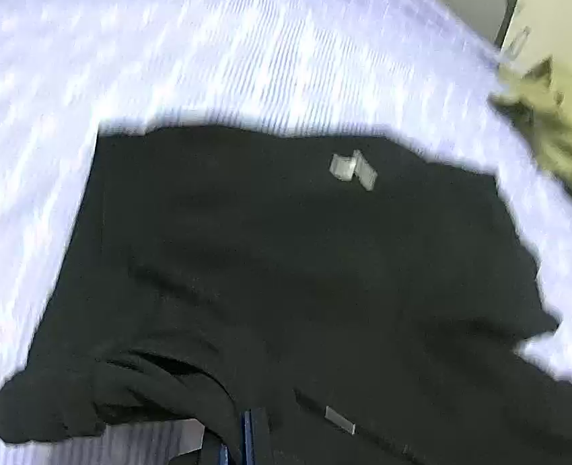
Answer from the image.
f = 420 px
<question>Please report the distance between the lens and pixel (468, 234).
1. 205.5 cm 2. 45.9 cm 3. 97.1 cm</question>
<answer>2.</answer>
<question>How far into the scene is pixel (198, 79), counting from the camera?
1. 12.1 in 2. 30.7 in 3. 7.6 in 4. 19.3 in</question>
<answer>4.</answer>
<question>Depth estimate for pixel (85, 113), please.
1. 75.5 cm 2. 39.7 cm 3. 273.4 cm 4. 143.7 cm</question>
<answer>2.</answer>
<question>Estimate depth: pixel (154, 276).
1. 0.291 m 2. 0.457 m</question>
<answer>1.</answer>
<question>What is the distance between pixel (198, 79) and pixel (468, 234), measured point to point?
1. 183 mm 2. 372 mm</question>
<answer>2.</answer>
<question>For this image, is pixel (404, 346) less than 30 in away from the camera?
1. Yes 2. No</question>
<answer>1.</answer>
